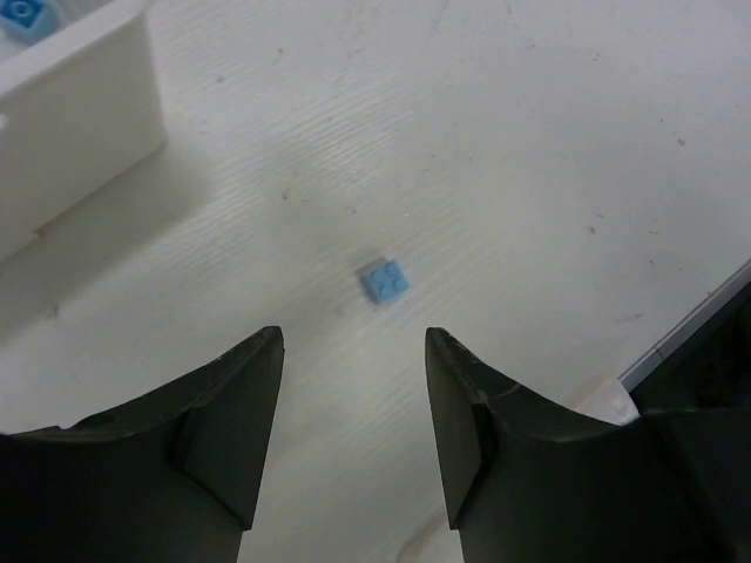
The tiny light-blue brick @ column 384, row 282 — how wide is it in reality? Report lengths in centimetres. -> 1.8 cm
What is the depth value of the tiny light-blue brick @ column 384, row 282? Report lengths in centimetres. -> 21.5 cm
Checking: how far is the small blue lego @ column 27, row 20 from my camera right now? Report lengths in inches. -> 7.3 in
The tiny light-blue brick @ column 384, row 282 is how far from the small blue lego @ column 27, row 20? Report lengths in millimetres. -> 183 mm
